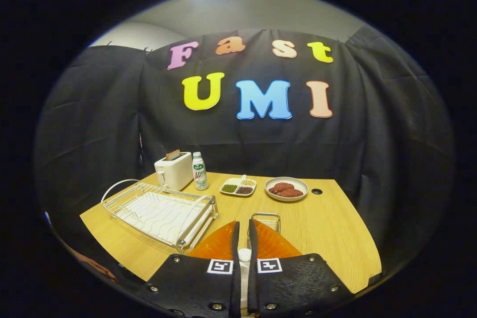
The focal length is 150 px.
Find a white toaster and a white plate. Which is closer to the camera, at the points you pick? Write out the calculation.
White toaster: at (174, 171), depth: about 59.3 cm
White plate: at (298, 183), depth: about 67.2 cm
Comparison: 59.3 < 67.2
Closer: white toaster
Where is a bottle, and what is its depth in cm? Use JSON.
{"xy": [200, 175], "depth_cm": 63.3}
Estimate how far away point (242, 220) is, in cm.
44.3
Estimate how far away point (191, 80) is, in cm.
78.9
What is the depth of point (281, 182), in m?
0.688
